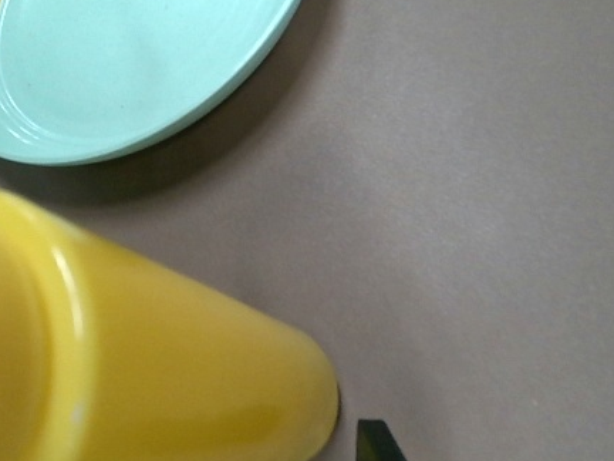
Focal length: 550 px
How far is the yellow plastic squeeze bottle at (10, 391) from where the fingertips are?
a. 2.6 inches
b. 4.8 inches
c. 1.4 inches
b.
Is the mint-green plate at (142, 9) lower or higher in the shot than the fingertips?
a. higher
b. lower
a.
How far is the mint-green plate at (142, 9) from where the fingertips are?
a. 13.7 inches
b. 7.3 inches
b.
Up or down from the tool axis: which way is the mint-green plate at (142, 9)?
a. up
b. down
a.
